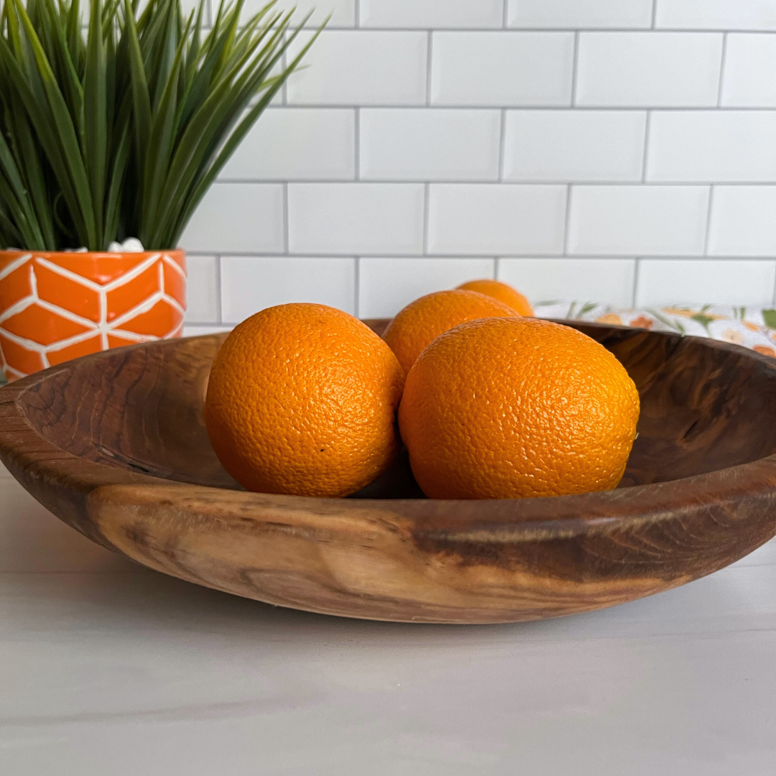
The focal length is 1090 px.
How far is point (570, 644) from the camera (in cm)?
56.3
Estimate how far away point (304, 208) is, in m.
1.20
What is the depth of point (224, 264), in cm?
121.1
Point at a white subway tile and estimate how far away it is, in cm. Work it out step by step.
Location: (648, 69)
Edges: (576, 70), (719, 67)
Size in the image = √((719 − 576)² + (70 − 67)²) = 143 px
Physical size ≈ 15.2 cm
Distance = focal length × physical size ÷ size in the image = 1090 × 15.2 ÷ 143 = 115.9 cm
